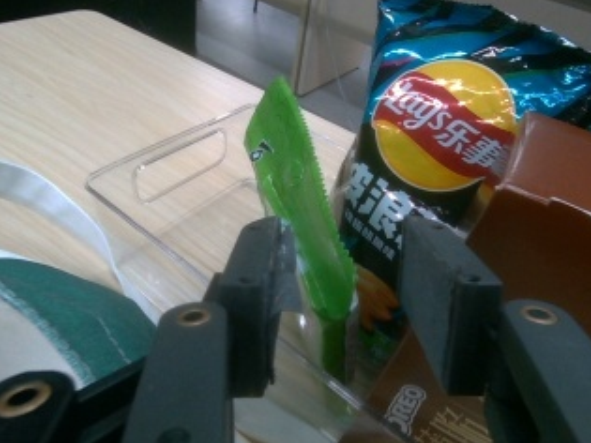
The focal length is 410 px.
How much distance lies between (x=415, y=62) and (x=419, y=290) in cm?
12.8

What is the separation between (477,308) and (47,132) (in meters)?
0.43

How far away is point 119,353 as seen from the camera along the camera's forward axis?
12.0 centimetres

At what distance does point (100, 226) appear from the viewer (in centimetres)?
25.7

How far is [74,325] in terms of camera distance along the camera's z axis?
0.11 m

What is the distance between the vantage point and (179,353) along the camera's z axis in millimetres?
61

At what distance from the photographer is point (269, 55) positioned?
2.08 metres

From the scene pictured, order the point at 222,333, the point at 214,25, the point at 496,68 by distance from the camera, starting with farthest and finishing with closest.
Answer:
the point at 214,25 → the point at 496,68 → the point at 222,333

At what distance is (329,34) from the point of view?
62.79 inches

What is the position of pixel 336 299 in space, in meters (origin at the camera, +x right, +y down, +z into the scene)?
(0.014, 0.025, 0.134)

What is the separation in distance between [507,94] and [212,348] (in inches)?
6.02

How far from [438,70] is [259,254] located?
0.435 ft

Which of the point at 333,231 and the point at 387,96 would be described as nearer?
the point at 333,231

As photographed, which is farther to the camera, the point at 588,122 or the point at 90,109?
the point at 90,109

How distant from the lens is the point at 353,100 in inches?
73.33

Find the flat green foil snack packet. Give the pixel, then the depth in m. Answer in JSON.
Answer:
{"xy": [306, 209], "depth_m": 0.143}

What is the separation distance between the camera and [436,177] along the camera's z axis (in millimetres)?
176

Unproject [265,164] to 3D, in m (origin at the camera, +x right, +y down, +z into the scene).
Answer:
(-0.013, -0.025, 0.180)
